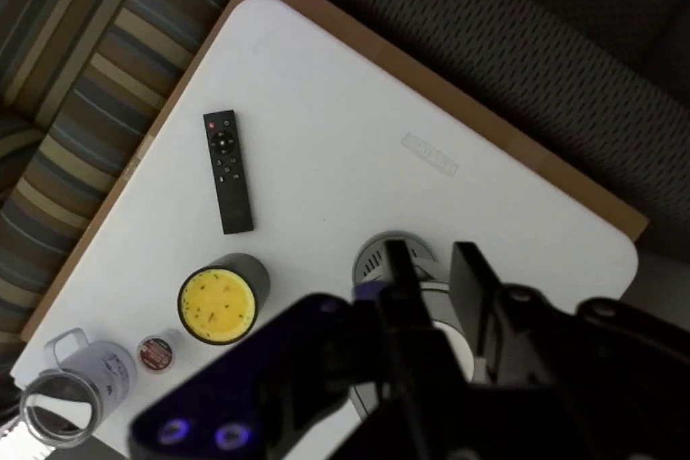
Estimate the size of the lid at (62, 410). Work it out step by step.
Physical size: about 8.7 cm
Endpoints: (33, 381), (89, 436)
Size in the image = sqrt((89 - 33)^2 + (436 - 381)^2) = 78 px
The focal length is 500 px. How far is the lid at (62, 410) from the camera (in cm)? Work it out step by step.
Depth = focal length * physical size / size in the image = 500 * 8.7 / 78 = 55.8 cm
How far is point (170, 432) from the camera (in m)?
0.081
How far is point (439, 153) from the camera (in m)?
0.619
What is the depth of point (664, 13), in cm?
79.4
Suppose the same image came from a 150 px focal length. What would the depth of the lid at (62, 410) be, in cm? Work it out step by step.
Depth = focal length * physical size / size in the image = 150 * 8.7 / 78 = 16.7 cm
